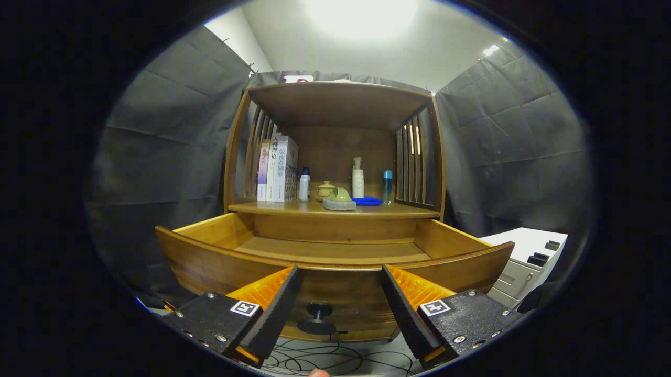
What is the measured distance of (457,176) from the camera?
101.4cm

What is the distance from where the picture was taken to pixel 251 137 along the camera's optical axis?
440 millimetres

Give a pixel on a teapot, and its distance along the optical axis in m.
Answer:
(325,190), 0.581 m

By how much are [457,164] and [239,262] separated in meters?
1.338

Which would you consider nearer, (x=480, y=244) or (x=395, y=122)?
(x=480, y=244)

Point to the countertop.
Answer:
(312, 207)

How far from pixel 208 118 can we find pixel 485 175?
1826 mm

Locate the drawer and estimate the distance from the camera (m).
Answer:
[335, 251], 0.406 m

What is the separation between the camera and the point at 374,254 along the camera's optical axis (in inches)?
15.44

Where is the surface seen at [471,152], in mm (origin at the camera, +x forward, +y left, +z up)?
(904, -923, 350)

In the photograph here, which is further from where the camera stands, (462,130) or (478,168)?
(462,130)

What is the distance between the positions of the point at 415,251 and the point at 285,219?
0.365 m

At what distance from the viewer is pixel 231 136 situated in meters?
0.339

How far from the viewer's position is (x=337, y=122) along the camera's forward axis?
633 mm

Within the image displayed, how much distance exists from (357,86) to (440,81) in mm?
1743

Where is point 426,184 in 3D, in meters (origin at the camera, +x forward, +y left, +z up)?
(0.467, -0.260, 0.040)

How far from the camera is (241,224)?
0.389 metres

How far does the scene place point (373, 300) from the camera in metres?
0.137

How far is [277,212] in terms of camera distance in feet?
1.199

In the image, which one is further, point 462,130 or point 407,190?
point 462,130
